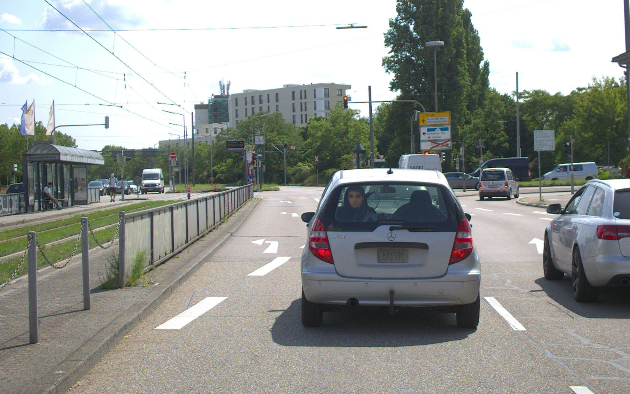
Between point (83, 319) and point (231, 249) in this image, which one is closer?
point (83, 319)

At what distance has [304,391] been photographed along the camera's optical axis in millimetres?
8031

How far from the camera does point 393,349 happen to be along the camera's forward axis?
388 inches

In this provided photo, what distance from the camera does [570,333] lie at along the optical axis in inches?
430

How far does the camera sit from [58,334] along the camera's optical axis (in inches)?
389

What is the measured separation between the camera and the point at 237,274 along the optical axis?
17193 mm

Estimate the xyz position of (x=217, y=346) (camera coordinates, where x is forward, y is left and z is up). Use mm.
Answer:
(10000, 852, -1359)

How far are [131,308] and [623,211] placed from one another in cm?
543

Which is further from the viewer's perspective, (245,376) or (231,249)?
(231,249)

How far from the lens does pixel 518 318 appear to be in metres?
12.0

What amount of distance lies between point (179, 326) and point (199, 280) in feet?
16.2

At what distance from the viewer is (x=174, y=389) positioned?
804cm

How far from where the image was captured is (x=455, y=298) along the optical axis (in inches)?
404

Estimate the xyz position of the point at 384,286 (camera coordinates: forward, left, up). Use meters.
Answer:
(10.26, -0.65, -0.85)

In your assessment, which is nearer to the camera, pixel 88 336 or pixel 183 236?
pixel 88 336

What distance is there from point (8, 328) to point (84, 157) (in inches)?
1716

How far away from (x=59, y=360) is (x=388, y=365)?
8.48 ft

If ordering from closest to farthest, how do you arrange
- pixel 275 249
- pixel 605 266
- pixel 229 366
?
pixel 229 366 → pixel 605 266 → pixel 275 249

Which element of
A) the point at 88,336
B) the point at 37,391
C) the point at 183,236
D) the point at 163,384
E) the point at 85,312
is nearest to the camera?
the point at 37,391

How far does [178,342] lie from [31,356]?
68.4 inches

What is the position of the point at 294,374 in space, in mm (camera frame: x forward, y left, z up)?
(8623, 140, -1382)

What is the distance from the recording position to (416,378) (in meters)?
8.46

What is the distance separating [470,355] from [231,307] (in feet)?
13.2
